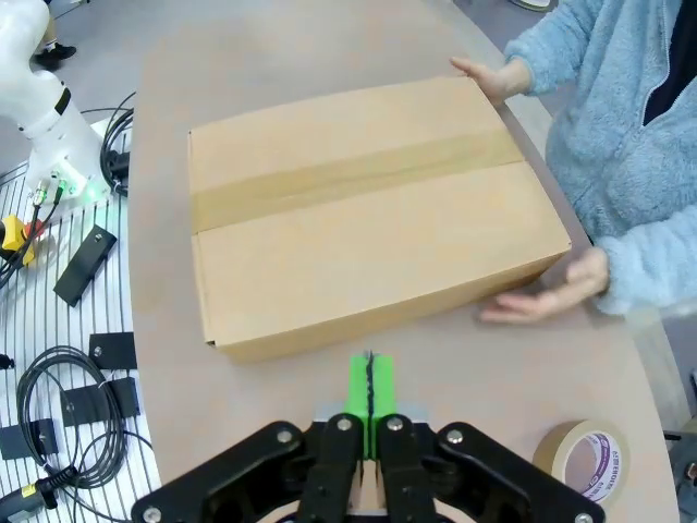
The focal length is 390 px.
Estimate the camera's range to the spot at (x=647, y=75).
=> 0.353 metres
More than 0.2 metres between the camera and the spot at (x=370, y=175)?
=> yes
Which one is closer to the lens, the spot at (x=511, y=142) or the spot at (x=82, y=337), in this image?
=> the spot at (x=511, y=142)
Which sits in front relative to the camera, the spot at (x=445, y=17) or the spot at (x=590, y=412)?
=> the spot at (x=590, y=412)
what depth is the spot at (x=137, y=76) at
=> 1.829 metres
